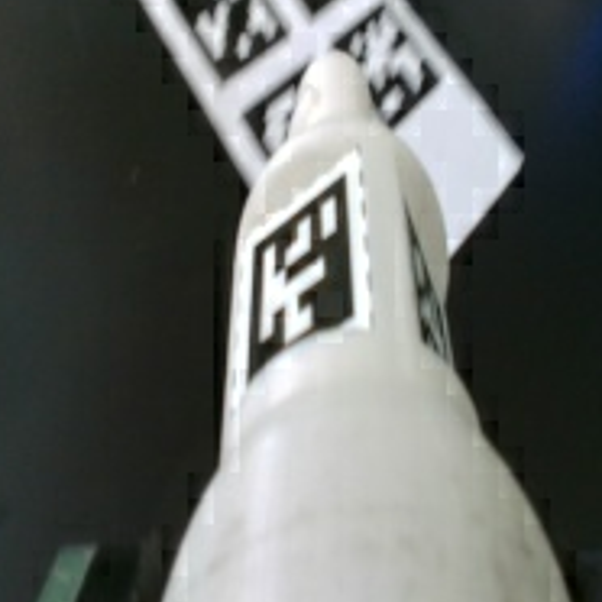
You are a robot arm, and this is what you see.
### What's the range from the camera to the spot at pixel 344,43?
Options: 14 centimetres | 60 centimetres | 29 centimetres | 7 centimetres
29 centimetres

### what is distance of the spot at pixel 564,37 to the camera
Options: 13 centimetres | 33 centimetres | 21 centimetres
33 centimetres

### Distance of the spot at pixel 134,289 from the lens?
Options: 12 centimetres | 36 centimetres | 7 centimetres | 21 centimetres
21 centimetres

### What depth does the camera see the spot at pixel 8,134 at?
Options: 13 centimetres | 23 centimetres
23 centimetres

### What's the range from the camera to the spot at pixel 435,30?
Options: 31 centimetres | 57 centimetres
31 centimetres

